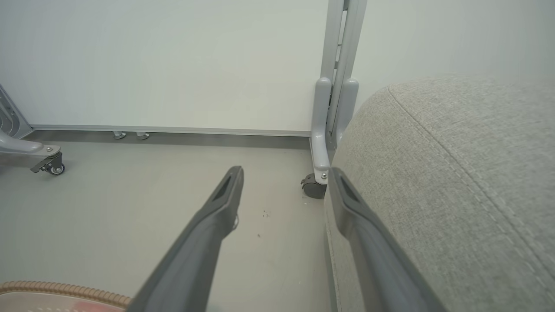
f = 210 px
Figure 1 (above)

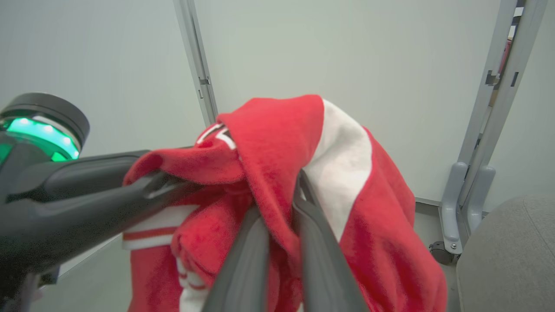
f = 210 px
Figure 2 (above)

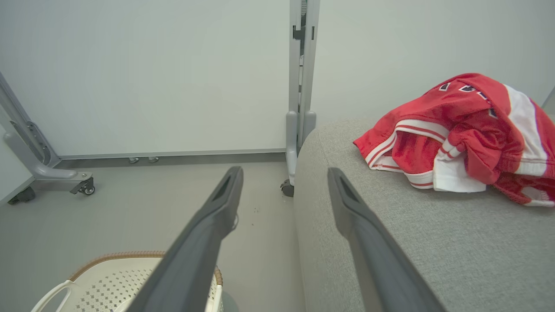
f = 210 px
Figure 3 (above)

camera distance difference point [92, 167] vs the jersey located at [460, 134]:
73.2 centimeters
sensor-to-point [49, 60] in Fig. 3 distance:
66.1 centimeters
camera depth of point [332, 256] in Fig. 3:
27.8 centimeters
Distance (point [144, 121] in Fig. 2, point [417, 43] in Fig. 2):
94.6 centimeters
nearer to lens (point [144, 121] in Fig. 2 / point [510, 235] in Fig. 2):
Point [510, 235] in Fig. 2
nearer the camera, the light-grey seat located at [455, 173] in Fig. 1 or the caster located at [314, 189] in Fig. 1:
The light-grey seat
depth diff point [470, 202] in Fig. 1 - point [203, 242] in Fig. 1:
5.0 centimeters
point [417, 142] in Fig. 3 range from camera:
26.0 centimeters
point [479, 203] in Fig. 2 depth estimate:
67.9 centimeters
